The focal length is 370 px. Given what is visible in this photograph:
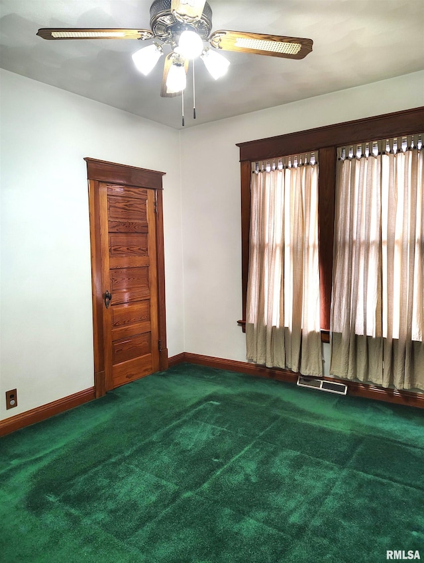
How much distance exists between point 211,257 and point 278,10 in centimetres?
263

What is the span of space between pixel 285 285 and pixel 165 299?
146 cm

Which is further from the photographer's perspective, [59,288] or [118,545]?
[59,288]

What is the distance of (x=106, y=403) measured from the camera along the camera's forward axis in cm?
349

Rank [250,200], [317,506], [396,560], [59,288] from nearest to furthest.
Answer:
[396,560]
[317,506]
[59,288]
[250,200]

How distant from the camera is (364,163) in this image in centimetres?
333

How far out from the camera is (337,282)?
3494 millimetres

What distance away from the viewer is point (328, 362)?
12.0 ft

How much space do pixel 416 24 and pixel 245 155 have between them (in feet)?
6.34

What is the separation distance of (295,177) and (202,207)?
1220 millimetres

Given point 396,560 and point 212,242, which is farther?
point 212,242

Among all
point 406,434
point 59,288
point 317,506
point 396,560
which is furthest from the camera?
point 59,288

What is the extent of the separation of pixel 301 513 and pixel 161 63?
10.2 ft

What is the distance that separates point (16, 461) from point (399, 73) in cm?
419

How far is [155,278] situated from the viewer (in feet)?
14.1

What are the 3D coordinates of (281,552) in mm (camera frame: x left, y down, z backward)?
(-323, 1265, -1734)

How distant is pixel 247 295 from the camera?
4.05 meters

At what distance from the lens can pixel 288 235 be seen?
3.77m

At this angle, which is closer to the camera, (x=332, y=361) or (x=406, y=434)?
(x=406, y=434)

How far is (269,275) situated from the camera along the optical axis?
12.7 ft

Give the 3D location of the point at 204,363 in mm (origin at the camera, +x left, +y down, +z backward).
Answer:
(93, 1007, -4539)

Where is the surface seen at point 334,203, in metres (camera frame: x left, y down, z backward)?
(-1.16, -0.73, -3.50)

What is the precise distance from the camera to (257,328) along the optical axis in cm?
402
